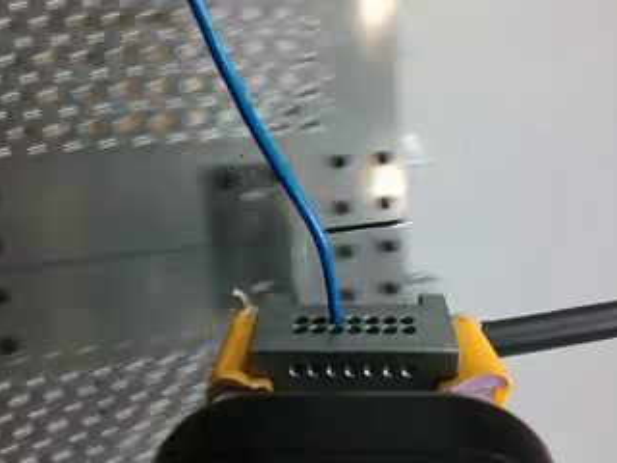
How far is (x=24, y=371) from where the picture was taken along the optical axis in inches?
14.57

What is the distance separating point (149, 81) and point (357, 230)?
0.525 ft

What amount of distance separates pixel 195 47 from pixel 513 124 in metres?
0.227

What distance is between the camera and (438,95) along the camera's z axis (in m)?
0.406

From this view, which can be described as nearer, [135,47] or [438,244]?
[135,47]

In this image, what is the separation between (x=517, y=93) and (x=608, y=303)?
193mm

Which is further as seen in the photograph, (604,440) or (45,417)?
(604,440)

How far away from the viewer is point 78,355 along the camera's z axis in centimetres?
37.4

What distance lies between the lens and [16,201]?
359 mm

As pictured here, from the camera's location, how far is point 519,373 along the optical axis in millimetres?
456

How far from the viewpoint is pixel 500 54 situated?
405 mm

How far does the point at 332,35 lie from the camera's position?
0.376 m

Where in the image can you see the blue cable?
(261, 145)

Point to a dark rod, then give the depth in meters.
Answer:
(608, 313), 0.461 meters

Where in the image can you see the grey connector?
(353,346)

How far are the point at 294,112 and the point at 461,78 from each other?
124 millimetres

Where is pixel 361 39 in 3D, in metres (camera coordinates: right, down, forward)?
(0.034, -0.124, 0.378)

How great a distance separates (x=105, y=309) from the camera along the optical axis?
0.373m

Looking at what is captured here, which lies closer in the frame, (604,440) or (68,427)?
(68,427)

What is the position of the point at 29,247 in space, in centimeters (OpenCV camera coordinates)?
(-16.7, 1.0, 36.3)
